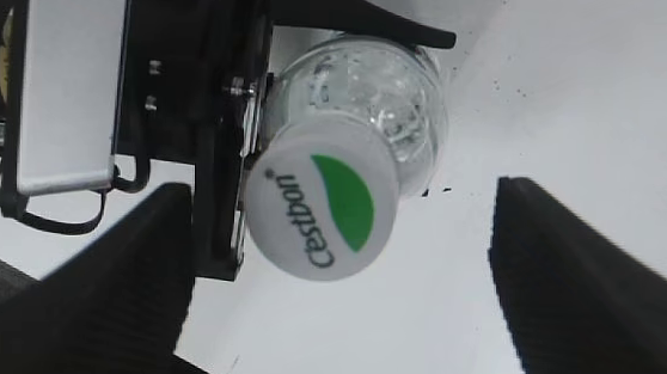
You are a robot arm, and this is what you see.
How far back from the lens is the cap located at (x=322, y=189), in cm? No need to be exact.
12 cm.

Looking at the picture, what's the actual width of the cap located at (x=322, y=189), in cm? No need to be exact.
3 cm.

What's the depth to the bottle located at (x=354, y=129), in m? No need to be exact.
0.13 m.

